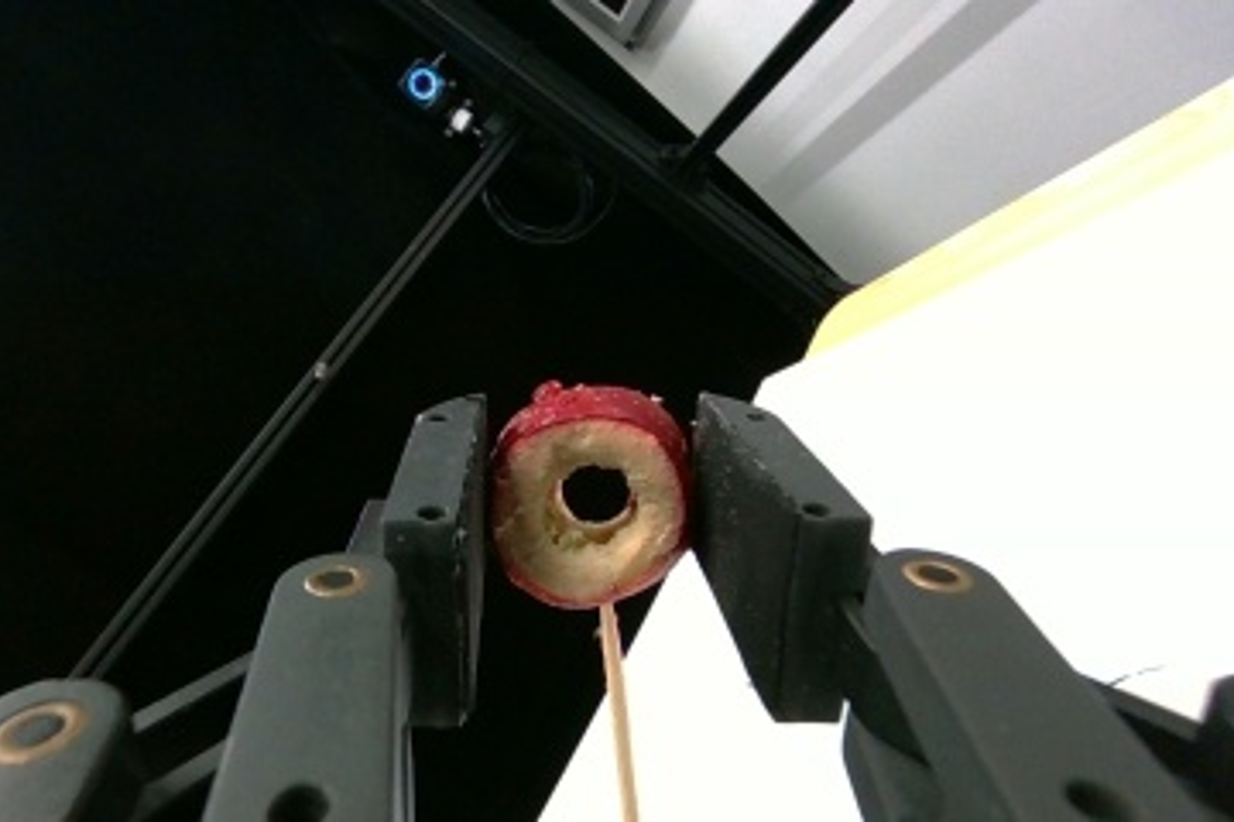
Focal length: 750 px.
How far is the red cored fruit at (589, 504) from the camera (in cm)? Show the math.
Real size ~ 3.2 cm
Opposite edges: (589, 388), (589, 607)
Apparent size = 607 - 388 = 219 px
Depth = focal length * real size / apparent size = 750 * 3.2 / 219 = 11.0 cm
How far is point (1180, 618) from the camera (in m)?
0.21
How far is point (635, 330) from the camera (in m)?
1.49
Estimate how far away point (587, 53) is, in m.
1.49
